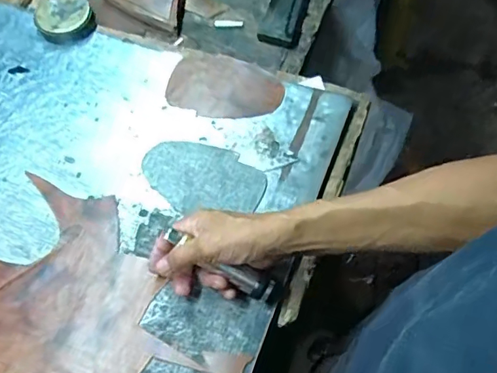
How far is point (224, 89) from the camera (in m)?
0.641
